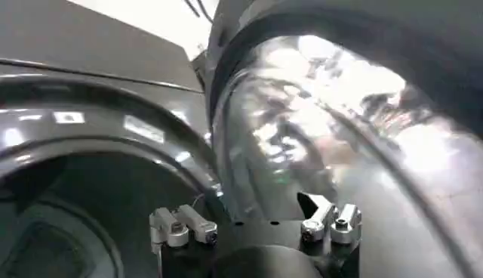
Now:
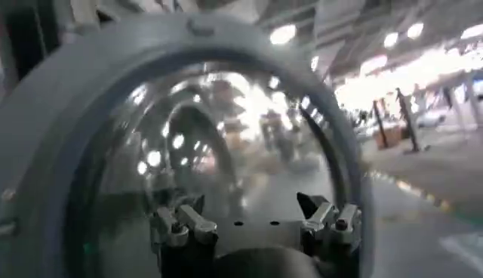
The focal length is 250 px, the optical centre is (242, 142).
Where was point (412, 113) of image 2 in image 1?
out of view
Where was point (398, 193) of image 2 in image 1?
out of view
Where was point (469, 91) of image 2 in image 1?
out of view
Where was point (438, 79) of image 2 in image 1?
out of view
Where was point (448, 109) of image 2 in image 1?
out of view
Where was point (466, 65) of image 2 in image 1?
out of view
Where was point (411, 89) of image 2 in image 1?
out of view
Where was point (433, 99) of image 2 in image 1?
out of view
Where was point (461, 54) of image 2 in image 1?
out of view
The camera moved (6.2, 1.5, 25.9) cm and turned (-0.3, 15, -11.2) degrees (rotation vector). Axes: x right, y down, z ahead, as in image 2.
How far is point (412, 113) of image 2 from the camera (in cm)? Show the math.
Match in image 1: out of view, so can't triangulate
Estimated depth ≈ 460.8 cm
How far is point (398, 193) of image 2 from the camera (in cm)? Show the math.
Match in image 1: out of view, so can't triangulate
Estimated depth ≈ 232.7 cm
